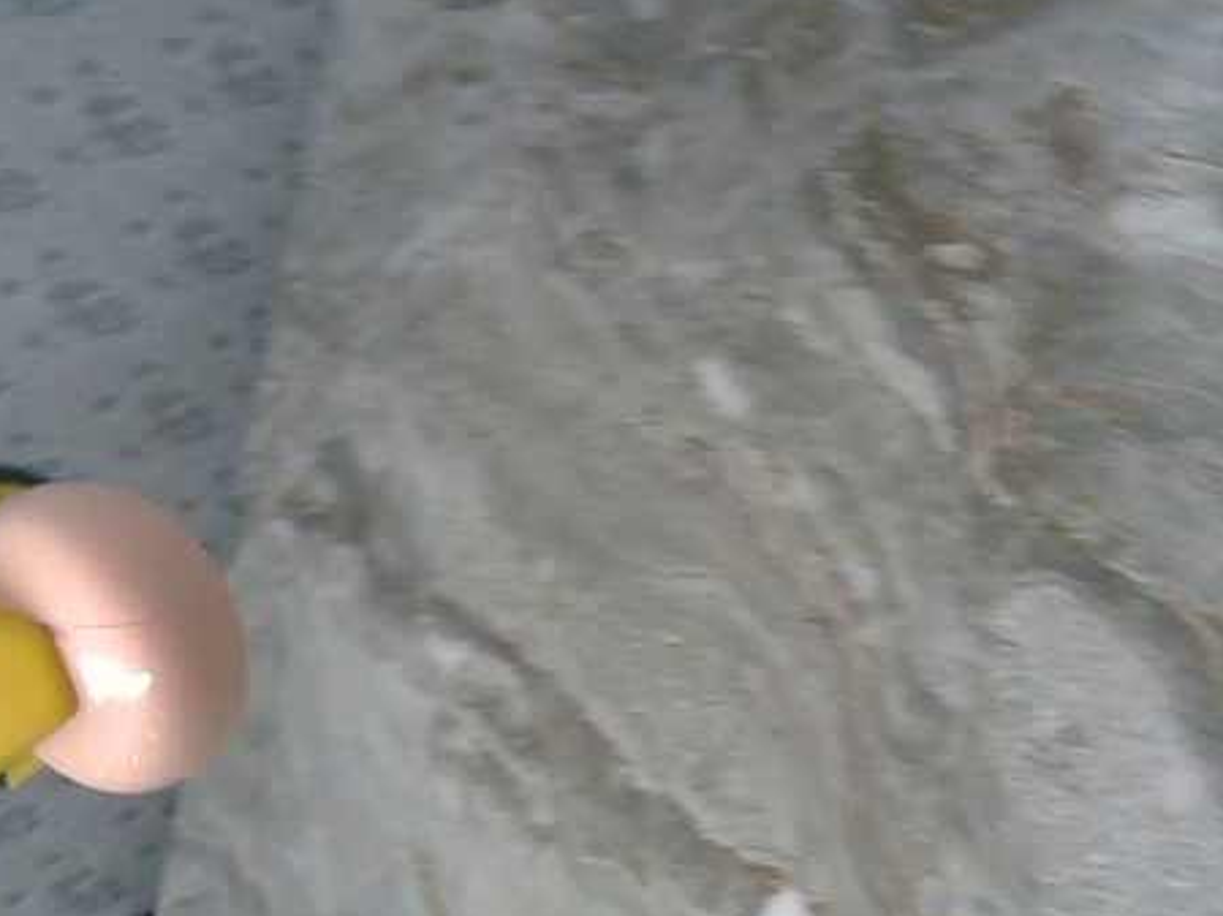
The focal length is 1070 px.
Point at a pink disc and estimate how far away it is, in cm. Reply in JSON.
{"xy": [107, 631], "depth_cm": 15.1}
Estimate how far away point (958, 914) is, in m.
0.28
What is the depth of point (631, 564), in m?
0.40
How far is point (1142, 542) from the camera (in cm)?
25.8
